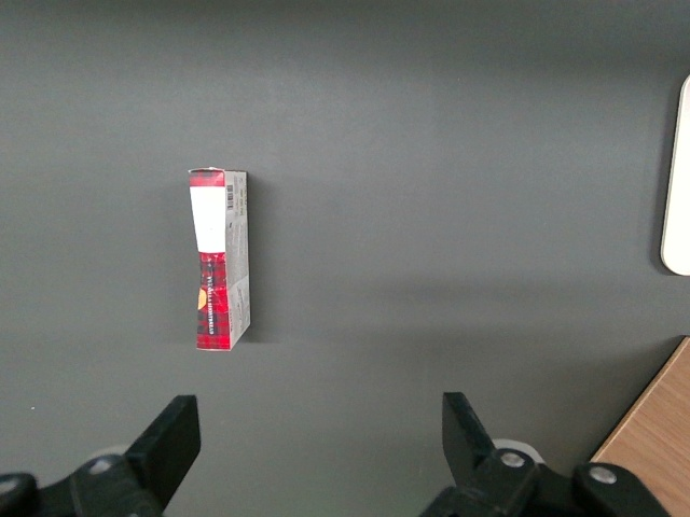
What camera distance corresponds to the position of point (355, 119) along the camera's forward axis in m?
0.509

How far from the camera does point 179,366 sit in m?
0.574

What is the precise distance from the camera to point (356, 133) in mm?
512

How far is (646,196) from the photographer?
529 millimetres

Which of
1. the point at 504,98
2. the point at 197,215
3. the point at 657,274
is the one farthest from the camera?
the point at 657,274

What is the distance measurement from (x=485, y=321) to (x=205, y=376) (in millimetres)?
392

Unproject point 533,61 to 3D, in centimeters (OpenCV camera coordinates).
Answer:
(22.0, -24.1, 49.4)

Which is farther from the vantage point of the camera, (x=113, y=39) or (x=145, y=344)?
(x=145, y=344)

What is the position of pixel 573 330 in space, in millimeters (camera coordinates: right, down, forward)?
(306, 90, 565)

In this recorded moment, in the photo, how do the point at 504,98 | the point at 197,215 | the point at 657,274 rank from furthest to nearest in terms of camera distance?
1. the point at 657,274
2. the point at 504,98
3. the point at 197,215

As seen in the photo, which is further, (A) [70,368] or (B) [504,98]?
(A) [70,368]

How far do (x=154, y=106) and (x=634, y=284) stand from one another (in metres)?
0.656

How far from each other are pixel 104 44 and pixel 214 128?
15.8cm

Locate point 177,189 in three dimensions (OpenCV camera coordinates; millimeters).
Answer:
(-214, -94, 522)

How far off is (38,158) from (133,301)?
8.22 inches

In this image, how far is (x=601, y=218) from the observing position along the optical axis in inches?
21.04

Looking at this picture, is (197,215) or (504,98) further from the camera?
(504,98)

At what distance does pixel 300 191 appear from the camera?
526 millimetres

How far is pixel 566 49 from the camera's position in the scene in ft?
1.614

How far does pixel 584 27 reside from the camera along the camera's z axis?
19.20 inches

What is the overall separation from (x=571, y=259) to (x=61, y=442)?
2.475ft

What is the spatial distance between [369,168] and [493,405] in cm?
37.7

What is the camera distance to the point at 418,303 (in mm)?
559
